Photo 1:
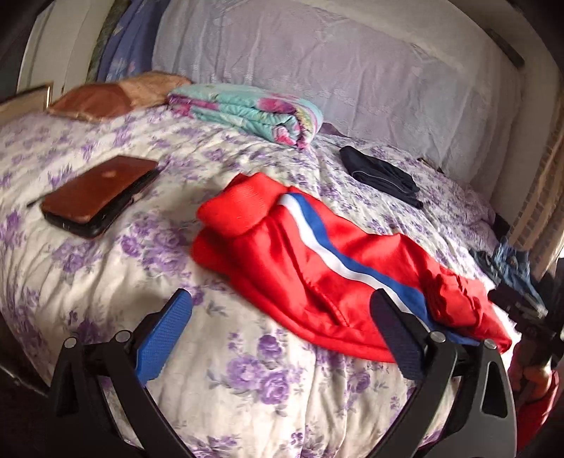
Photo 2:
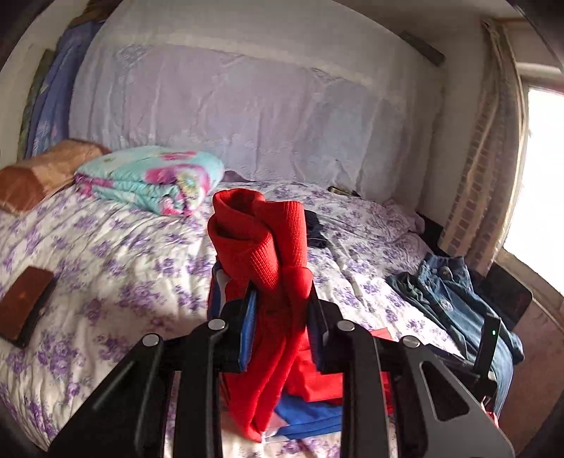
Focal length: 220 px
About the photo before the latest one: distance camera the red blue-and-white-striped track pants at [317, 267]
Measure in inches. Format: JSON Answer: {"value_in": 7.2}
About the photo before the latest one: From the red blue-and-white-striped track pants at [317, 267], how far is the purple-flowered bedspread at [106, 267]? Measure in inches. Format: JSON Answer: {"value_in": 6.5}
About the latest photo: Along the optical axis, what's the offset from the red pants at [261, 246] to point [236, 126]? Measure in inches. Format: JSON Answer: {"value_in": 28.7}
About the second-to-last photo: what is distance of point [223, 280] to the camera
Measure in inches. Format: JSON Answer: {"value_in": 5.6}
